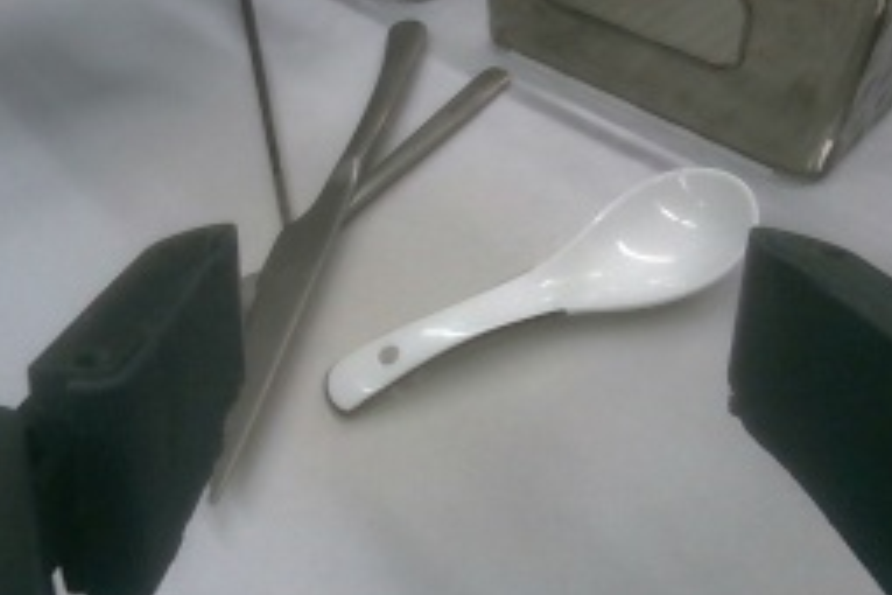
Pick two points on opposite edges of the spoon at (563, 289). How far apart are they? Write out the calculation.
True span ≈ 13.7 cm
Opposite edges: (333, 405), (749, 197)
Span in the image = √((749 - 333)² + (405 - 197)²) = 465 px
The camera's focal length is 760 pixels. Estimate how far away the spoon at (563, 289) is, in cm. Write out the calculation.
Distance from the camera = focal length × true span / span in the image = 760 × 13.7 / 465 = 22.4 cm
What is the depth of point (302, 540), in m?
0.19
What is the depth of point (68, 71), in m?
0.35
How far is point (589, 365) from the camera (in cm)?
21.4
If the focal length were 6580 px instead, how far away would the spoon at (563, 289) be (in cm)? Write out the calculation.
Distance from the camera = focal length × true span / span in the image = 6580 × 13.7 / 465 = 193.9 cm
